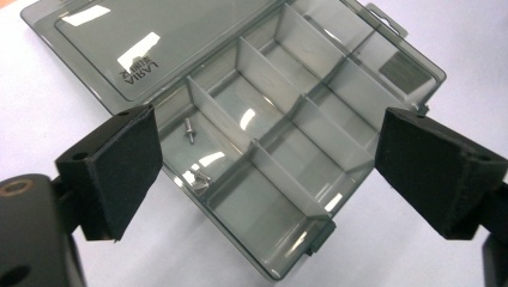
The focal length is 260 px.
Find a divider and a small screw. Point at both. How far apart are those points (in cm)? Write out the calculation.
Divider: pixel (302, 41), depth ≈ 21.3 cm
Small screw: pixel (189, 132), depth ≈ 19.9 cm
Gap across the image ≈ 11.6 cm
Depth gap = 21.3 - 19.9 = 1.4 cm
Straight-line distance = √(gap across the image² + depth gap²) = √(11.6² + 1.4²) = 11.7 cm
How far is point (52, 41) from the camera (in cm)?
20.6
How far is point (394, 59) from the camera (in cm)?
21.6
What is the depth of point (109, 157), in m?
0.066
